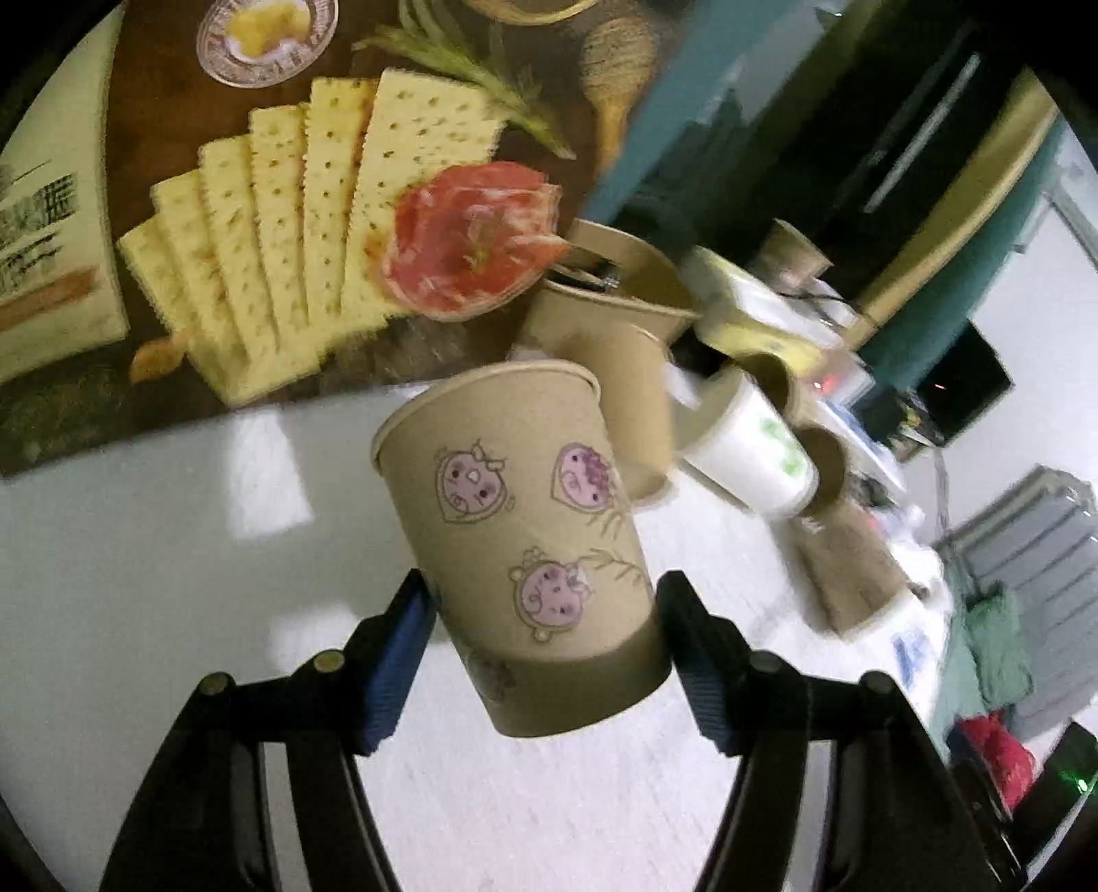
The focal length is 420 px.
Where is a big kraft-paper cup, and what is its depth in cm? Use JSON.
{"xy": [497, 462], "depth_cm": 8.7}
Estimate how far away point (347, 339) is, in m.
0.182
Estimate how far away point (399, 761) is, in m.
0.124
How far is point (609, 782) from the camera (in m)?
0.147
